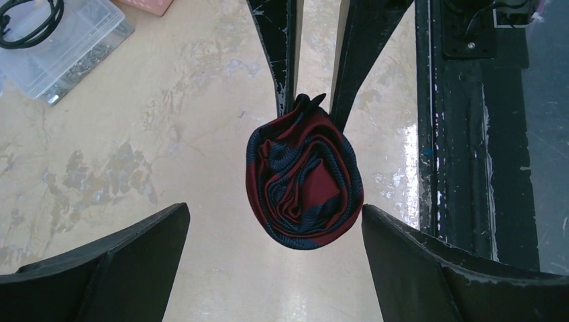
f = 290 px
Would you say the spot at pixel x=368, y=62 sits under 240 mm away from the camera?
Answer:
Yes
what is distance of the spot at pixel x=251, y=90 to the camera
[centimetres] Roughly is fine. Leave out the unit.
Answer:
45
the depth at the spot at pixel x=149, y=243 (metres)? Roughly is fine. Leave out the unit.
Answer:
0.11
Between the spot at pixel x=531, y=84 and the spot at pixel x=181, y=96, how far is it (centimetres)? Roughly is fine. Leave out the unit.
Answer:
51
